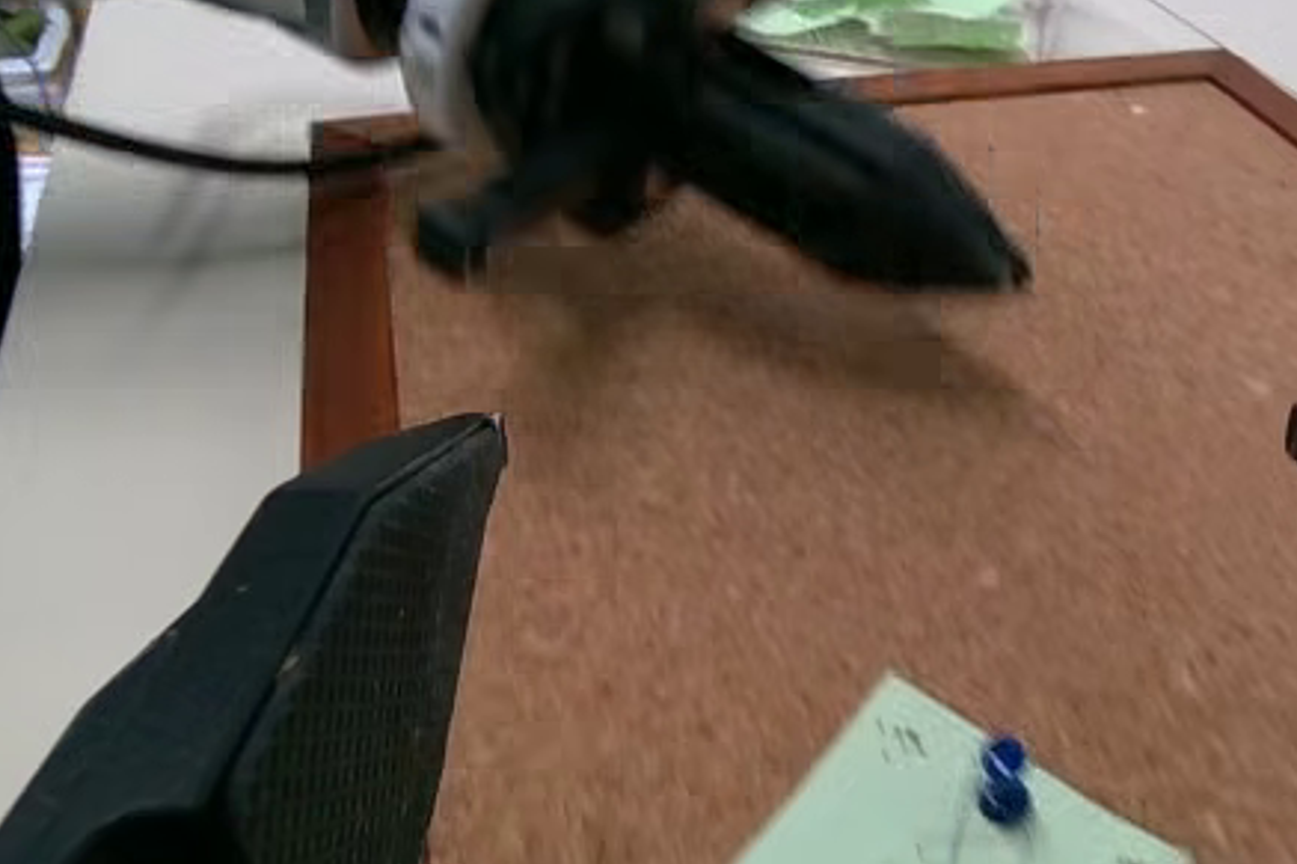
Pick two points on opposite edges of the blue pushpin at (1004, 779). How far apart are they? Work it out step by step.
Real span ~ 1.3 cm
Endpoints: (1004, 734), (1004, 826)
Span in pixels = 826 - 734 = 92 px
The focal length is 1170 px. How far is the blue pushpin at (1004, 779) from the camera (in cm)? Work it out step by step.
Distance = focal length * real span / span in pixels = 1170 * 1.3 / 92 = 16.5 cm
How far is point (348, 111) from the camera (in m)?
0.340
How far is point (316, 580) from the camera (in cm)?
6.8
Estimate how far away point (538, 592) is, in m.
0.194
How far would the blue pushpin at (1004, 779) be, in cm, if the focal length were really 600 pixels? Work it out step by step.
Distance = focal length * real span / span in pixels = 600 * 1.3 / 92 = 8.5 cm
